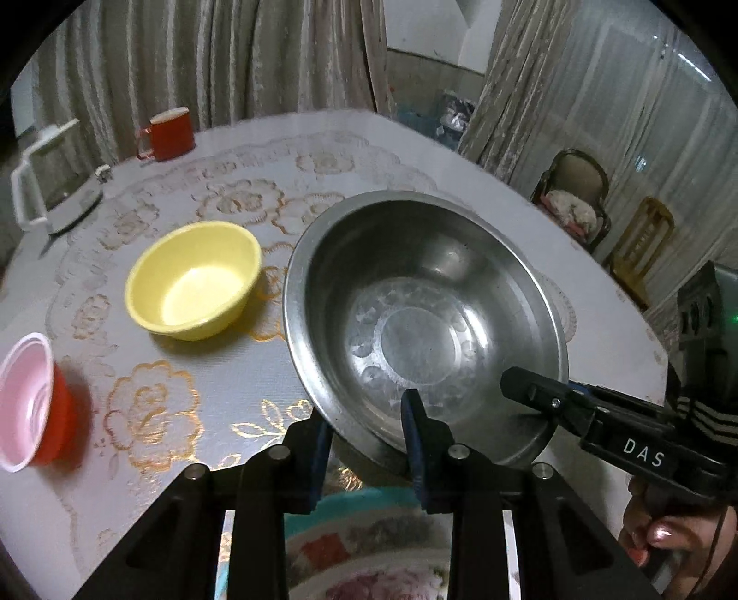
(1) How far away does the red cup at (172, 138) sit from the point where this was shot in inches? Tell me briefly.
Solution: The camera is separated from the red cup at (172, 138) by 13.5 inches.
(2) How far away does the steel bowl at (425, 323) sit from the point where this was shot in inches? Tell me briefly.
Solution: The camera is separated from the steel bowl at (425, 323) by 7.6 inches.
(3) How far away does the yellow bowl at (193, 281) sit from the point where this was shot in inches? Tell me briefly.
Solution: The camera is separated from the yellow bowl at (193, 281) by 8.7 inches.
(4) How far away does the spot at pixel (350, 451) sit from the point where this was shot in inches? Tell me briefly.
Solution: The camera is separated from the spot at pixel (350, 451) by 6.7 inches.
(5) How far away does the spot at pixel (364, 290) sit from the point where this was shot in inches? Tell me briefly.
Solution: The camera is separated from the spot at pixel (364, 290) by 7.3 inches.
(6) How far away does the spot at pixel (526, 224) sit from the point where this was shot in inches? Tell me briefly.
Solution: The camera is separated from the spot at pixel (526, 224) by 15.4 inches.
